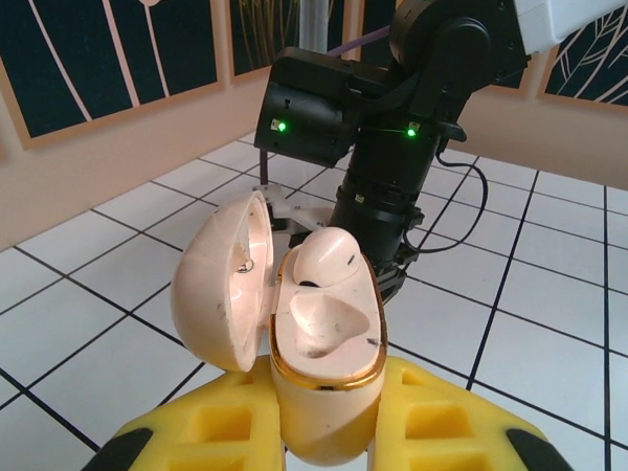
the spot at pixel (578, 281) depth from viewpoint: 46 cm
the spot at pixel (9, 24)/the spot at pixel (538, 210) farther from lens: the spot at pixel (538, 210)
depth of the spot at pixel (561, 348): 38 cm
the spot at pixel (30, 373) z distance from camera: 34 cm
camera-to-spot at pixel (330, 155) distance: 28 cm
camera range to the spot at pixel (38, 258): 46 cm
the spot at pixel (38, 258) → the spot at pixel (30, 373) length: 17 cm
